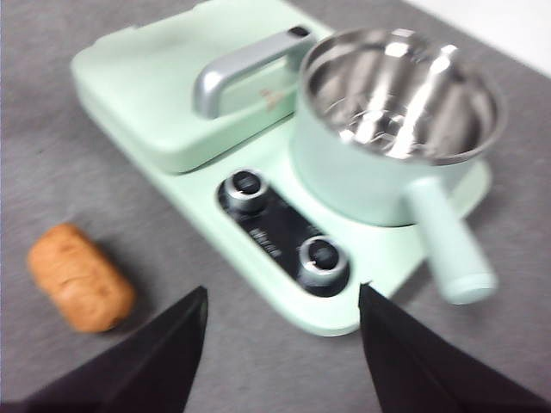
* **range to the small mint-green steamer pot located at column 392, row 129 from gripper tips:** 0.278 m.
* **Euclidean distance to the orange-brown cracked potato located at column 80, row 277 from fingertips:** 0.220 m.
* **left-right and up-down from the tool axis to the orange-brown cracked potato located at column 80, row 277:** 0.148 m left; 0.080 m down.
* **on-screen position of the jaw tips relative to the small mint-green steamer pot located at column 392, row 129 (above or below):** Below.
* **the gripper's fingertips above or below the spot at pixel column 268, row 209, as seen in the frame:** Below.
